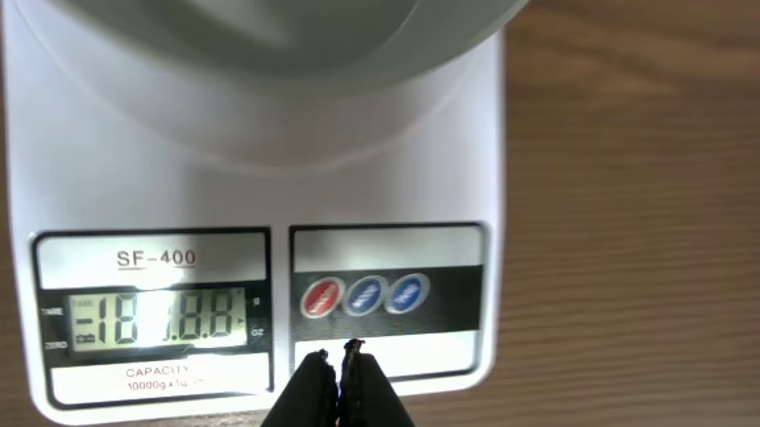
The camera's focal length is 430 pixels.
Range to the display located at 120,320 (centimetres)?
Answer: 12.9
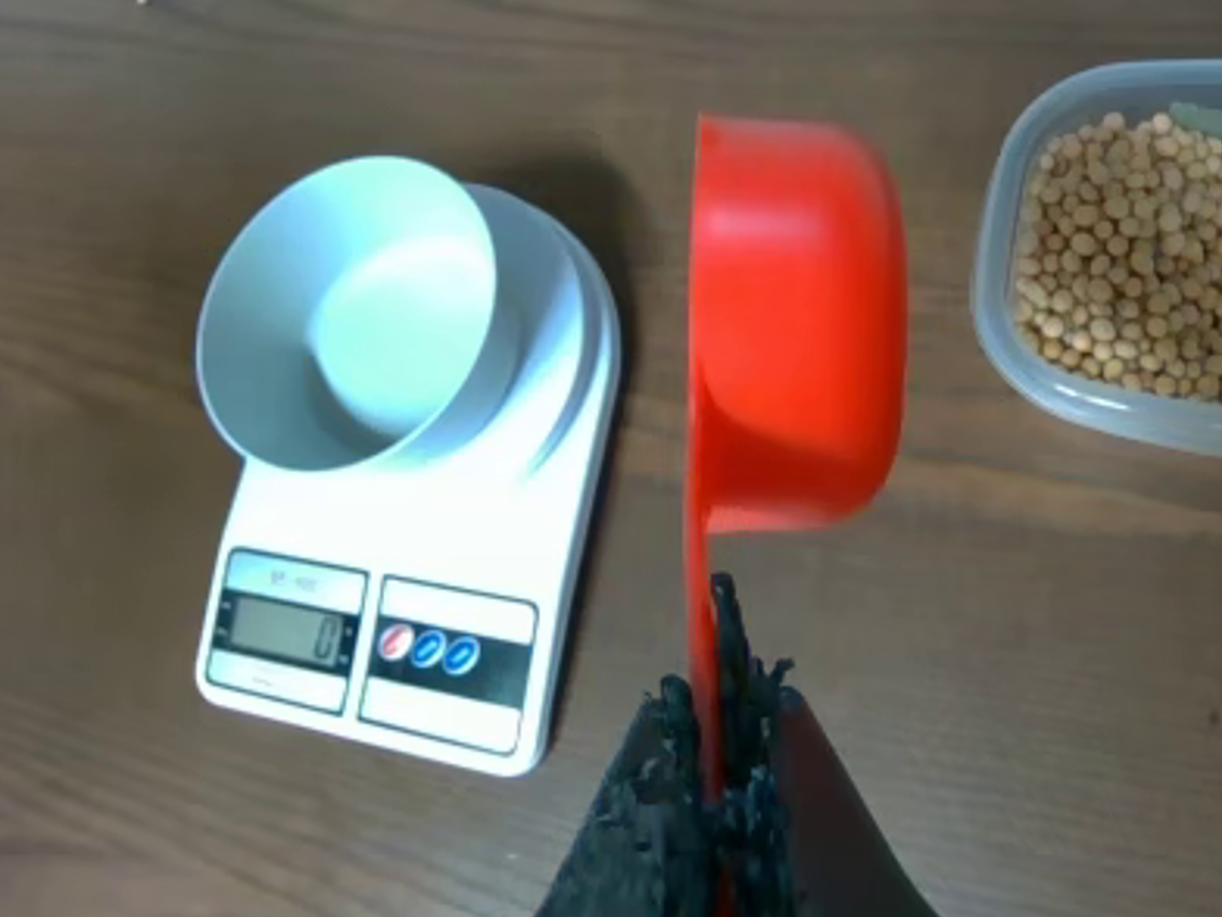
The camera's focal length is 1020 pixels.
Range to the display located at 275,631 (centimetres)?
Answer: 39.8
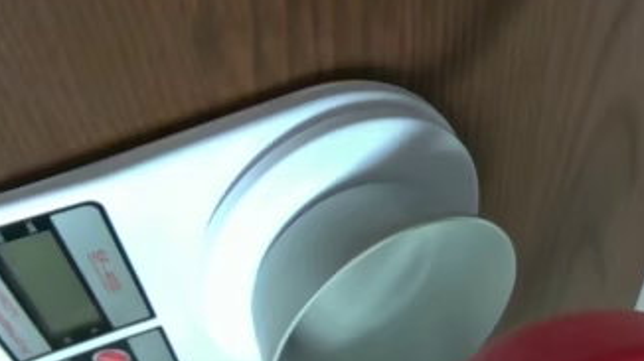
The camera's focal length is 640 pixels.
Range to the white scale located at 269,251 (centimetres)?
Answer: 25.4
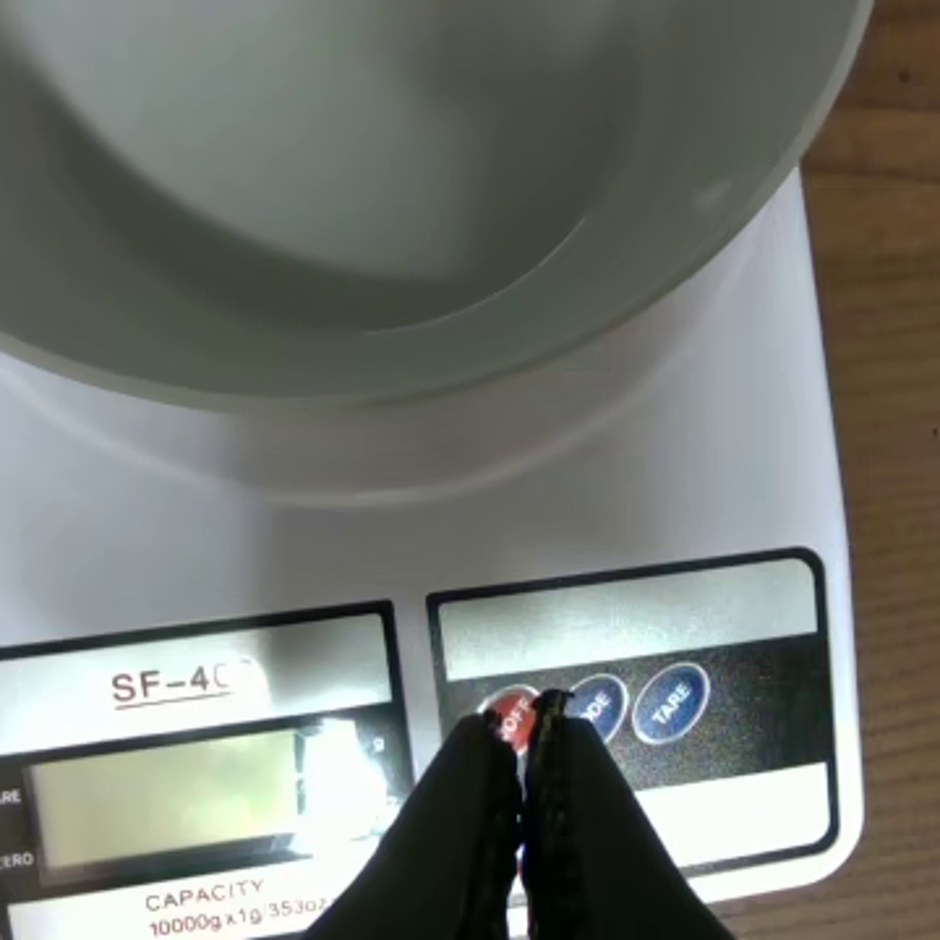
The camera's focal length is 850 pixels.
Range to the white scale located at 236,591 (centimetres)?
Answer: 13.6
